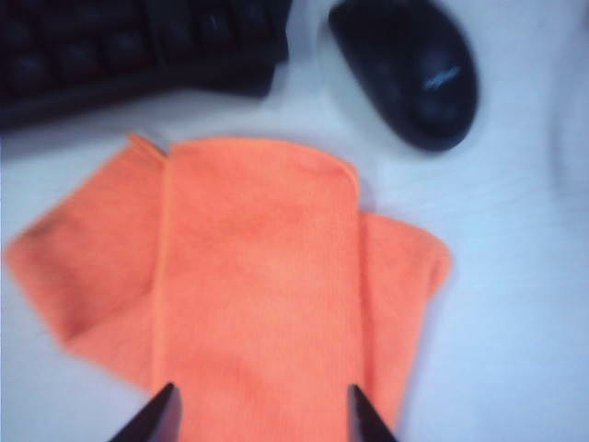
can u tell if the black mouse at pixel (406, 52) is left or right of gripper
Right.
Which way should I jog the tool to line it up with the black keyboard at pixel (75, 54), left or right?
Left.
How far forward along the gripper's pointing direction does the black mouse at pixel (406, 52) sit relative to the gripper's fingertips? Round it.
18 centimetres.
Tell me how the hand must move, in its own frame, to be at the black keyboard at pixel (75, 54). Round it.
11 centimetres left / 5 centimetres up / 16 centimetres forward.
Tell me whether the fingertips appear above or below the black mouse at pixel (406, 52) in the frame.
Below.
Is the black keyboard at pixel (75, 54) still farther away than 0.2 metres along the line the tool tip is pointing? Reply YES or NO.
NO.
